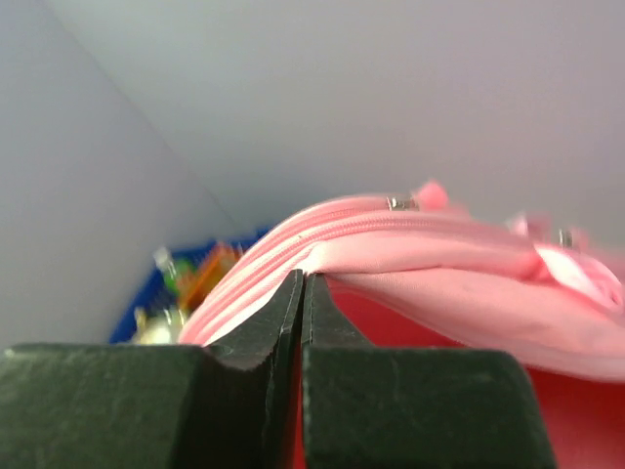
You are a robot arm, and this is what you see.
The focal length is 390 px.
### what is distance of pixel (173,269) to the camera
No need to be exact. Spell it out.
Seventy-four centimetres

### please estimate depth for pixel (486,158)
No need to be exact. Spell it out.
Forty-six centimetres

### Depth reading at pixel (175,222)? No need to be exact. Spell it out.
Eighty-two centimetres

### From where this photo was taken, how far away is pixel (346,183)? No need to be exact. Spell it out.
Sixty-three centimetres

